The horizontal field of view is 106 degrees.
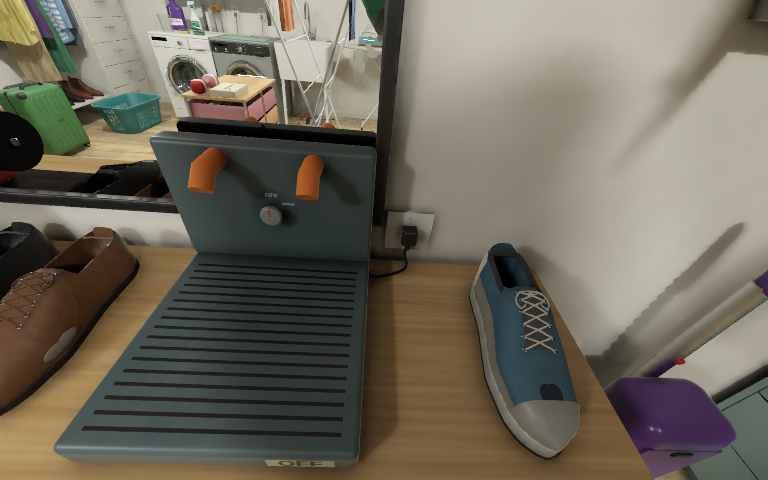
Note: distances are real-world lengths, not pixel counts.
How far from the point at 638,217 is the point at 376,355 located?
0.537 meters

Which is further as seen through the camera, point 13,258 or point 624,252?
point 624,252

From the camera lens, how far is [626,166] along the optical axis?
1.580ft

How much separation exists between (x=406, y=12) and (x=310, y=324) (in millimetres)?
418

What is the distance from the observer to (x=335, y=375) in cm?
36.1

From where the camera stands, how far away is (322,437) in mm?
309

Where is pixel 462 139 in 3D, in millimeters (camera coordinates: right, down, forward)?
(121, -154, 453)

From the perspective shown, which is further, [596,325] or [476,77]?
[596,325]

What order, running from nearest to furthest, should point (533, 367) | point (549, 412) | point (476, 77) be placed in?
point (549, 412) → point (533, 367) → point (476, 77)

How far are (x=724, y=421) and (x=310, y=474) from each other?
823 millimetres

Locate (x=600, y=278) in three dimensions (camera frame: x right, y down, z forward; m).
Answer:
(0.473, 0.084, 0.645)

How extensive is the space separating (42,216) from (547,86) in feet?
2.877

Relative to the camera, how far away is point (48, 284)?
385 millimetres

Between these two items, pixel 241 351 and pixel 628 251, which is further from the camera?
pixel 628 251

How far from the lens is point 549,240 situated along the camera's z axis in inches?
22.75

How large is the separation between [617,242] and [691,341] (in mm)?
254

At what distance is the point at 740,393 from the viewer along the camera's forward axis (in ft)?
3.007

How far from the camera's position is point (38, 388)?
0.358 m

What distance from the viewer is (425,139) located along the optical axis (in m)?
0.453

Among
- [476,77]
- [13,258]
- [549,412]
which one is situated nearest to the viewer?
[549,412]

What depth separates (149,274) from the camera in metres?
0.512

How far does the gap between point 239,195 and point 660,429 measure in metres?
0.887

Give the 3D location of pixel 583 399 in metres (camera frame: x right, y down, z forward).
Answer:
(0.273, 0.218, 0.403)
